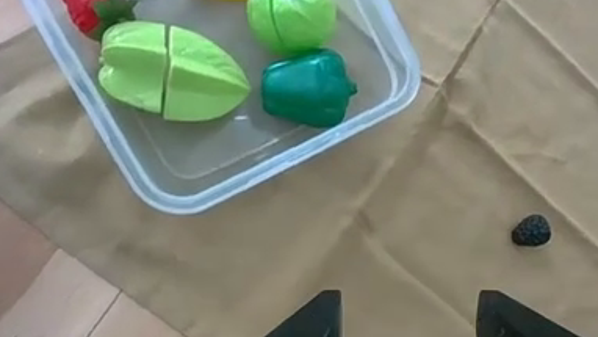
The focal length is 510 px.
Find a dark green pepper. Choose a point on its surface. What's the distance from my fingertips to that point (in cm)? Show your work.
Where the fingertips would meet: at (419, 317), depth: about 11.0 cm
Dark green pepper: at (309, 88), depth: about 29.9 cm
Forward = object depth - fingertip depth = 29.9 - 11.0 = 18.9 cm
Right of the fingertips: about -4.7 cm
Down from the fingertips: about -10.1 cm
Straight-line distance = sqrt(forward^2 + right^2 + down^2) = sqrt(18.9^2 + (-4.7)^2 + (-10.1)^2) = 21.9 cm
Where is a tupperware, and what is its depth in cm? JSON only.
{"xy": [190, 163], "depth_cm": 30.3}
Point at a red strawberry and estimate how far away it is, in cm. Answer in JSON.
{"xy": [99, 7], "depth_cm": 26.8}
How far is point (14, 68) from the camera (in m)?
0.277
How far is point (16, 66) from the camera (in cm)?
27.8
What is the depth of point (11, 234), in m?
0.267
